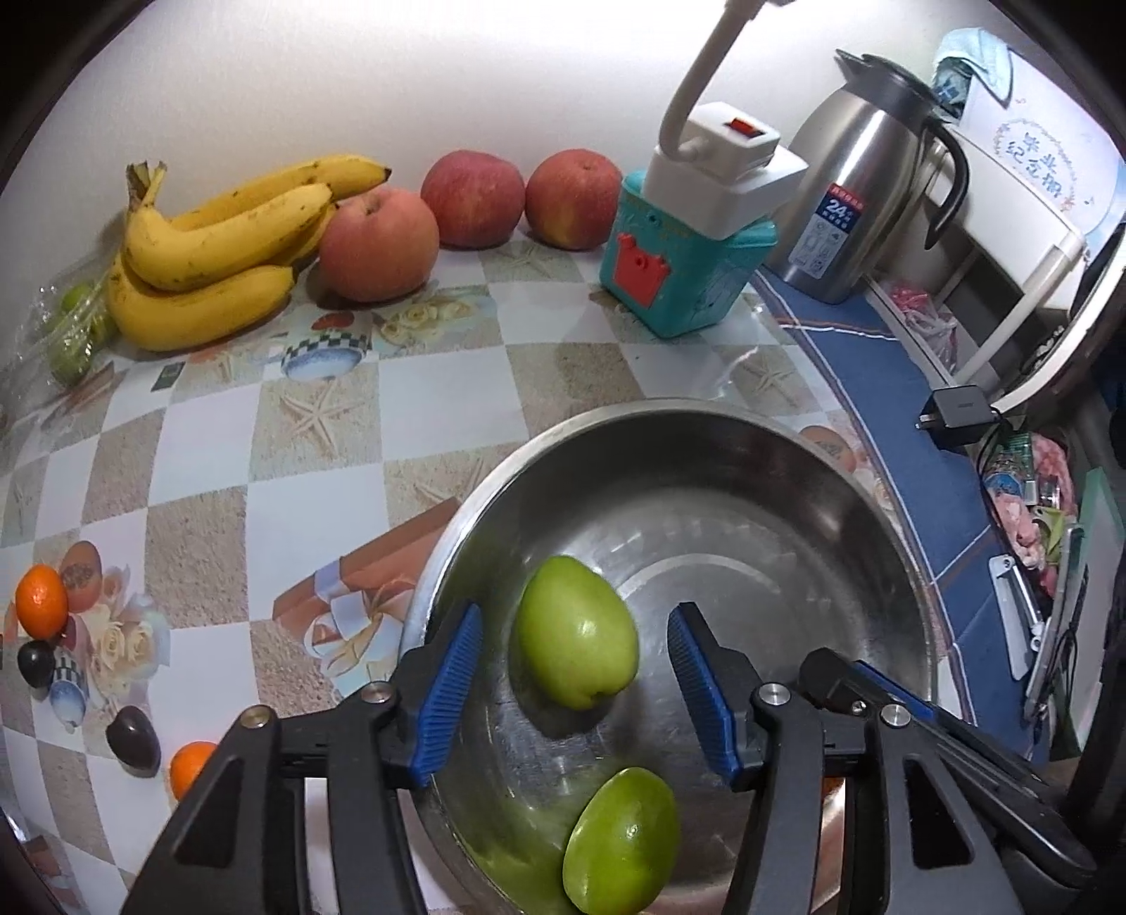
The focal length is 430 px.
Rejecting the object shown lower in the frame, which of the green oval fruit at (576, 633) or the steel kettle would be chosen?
The steel kettle.

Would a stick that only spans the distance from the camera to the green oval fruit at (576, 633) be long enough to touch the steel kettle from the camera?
No.

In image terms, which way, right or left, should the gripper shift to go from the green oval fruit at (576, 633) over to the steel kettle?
Right.

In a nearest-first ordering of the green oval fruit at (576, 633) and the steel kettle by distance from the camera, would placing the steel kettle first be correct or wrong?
Wrong.

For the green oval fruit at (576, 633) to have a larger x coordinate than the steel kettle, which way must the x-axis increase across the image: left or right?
Left.

